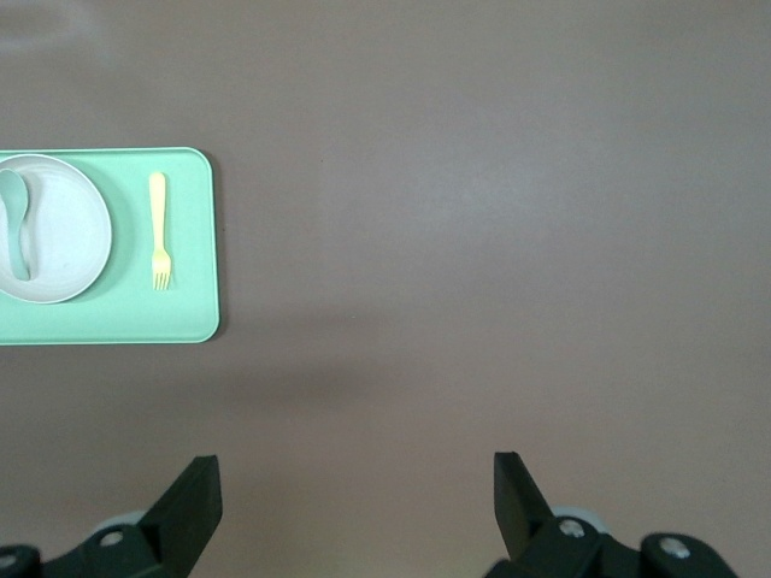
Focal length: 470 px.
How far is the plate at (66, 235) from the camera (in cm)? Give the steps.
Physical span ≈ 19.5 cm
Edges: (56, 158), (56, 301)
Apparent span = 301 − 158 = 143 px
Distance from the camera = focal length × physical span / apparent span = 470 × 19.5 / 143 = 64.1 cm
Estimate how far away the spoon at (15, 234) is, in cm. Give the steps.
Physical span ≈ 14.3 cm
Edges: (15, 171), (15, 277)
Apparent span = 277 − 171 = 106 px
Distance from the camera = focal length × physical span / apparent span = 470 × 14.3 / 106 = 63.4 cm
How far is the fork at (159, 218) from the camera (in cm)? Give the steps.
Physical span ≈ 15.8 cm
Edges: (158, 172), (162, 289)
Apparent span = √((162 − 158)² + (289 − 172)²) = 117 px
Distance from the camera = focal length × physical span / apparent span = 470 × 15.8 / 117 = 63.5 cm
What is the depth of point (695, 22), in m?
0.59
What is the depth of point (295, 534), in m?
0.68
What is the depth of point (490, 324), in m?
0.64
